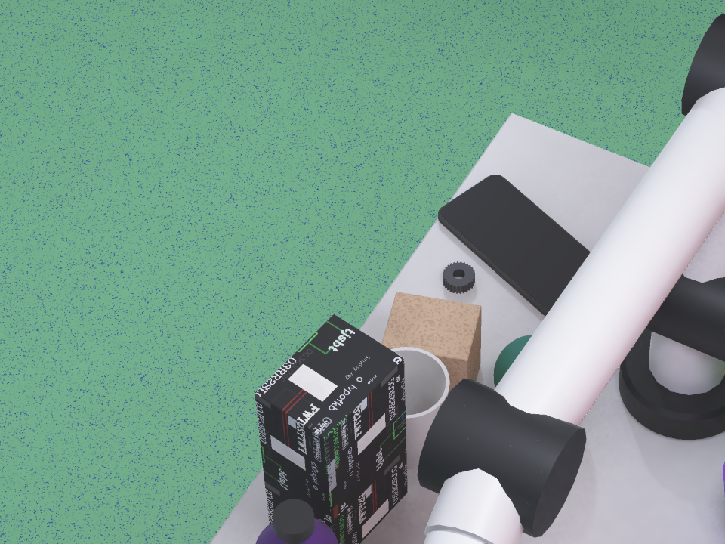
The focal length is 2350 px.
Guess how far the gear at pixel (458, 283) is from the lens. (in cm) No need to be exact.
200
What's the range from the camera to point (521, 461), in cm? No need to be exact.
159
I'd like to know the distance between point (57, 131) and the phone at pixel (515, 239). (in cm) No need to be exact.
126
